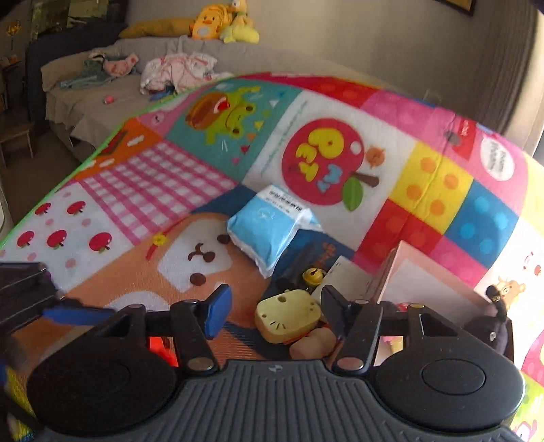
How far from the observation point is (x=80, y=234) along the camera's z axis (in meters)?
0.239

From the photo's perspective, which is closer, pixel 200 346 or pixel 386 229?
pixel 200 346

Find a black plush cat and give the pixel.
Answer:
(490, 329)

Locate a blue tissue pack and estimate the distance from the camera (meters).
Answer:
(268, 231), 0.263 meters

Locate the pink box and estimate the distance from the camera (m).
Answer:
(428, 275), 0.245 m

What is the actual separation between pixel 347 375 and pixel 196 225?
0.274 metres

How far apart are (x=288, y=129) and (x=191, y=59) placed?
0.880 meters

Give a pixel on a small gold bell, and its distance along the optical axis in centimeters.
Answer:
(313, 276), 25.6 centimeters

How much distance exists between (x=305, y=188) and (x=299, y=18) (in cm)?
113.1

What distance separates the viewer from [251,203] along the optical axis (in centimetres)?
28.7

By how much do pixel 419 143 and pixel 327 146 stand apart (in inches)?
5.35

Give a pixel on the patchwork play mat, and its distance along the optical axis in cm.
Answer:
(142, 190), 32.6 cm

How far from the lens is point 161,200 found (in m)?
0.320

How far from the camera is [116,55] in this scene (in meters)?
1.278

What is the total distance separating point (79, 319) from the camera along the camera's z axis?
0.125m

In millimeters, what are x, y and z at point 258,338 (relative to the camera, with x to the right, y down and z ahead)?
(-15, 97, 211)

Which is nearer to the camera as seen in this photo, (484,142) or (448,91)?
(484,142)

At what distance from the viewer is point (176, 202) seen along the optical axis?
1.058ft

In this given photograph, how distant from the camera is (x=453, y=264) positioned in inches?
11.68

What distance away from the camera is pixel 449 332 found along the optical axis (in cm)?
6.5

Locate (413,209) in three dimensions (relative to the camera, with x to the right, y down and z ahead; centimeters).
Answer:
(19.1, -2.7, 31.3)

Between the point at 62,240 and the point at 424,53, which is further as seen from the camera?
the point at 424,53

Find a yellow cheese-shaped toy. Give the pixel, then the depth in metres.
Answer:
[287,314], 0.205 metres
